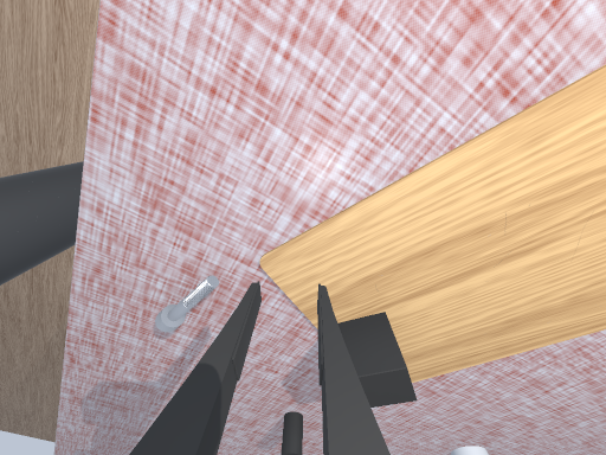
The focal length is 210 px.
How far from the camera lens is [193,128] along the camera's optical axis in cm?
13.6

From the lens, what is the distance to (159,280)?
0.650 ft

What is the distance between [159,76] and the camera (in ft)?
0.406

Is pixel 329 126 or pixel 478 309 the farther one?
pixel 478 309

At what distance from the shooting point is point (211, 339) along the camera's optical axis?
237 mm

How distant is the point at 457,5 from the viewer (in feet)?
0.349

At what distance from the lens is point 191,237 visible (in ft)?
0.575

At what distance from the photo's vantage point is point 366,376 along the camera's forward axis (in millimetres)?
166

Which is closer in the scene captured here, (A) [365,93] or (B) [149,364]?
(A) [365,93]

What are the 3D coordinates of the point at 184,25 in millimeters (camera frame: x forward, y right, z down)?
(113, -64, -109)

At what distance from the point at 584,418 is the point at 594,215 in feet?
1.204

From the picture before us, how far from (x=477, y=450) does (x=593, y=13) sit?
55.0cm

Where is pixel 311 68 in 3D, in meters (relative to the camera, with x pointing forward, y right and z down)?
(0.120, 0.005, -0.091)

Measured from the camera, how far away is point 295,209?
0.527 feet

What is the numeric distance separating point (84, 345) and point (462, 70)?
0.438m

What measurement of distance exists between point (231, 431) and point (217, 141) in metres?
0.455

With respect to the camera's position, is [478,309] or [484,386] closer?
[478,309]
